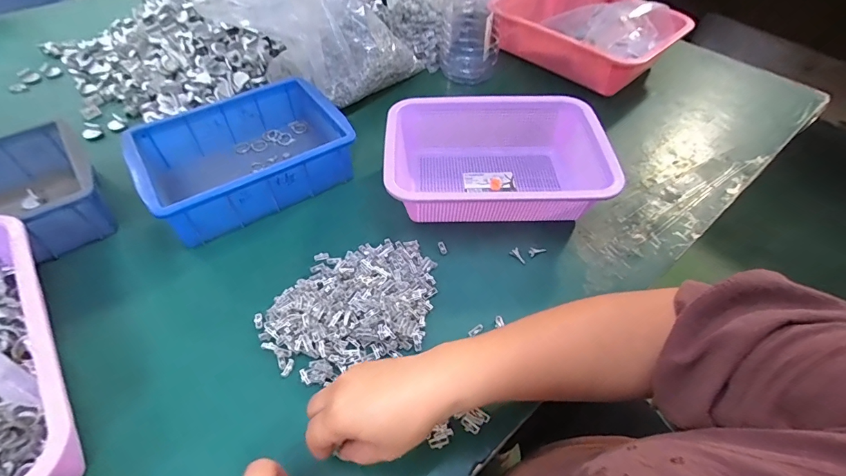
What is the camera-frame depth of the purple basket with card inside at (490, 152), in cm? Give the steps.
Edges: (383, 166), (620, 162)
Physical span parallel to the image plane ≈ 30.1 cm
Apparent span = sqrt((620 - 383)^2 + (166 - 162)^2) = 237 px
Focal length ≈ 410 px
Depth = focal length * physical span / apparent span = 410 * 30.1 / 237 = 52.1 cm
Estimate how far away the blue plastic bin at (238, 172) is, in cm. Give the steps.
Edges: (138, 195), (343, 113)
Physical span parallel to the image plane ≈ 28.9 cm
Apparent span = sqrt((343 - 138)^2 + (195 - 113)^2) = 221 px
Depth = focal length * physical span / apparent span = 410 * 28.9 / 221 = 53.6 cm
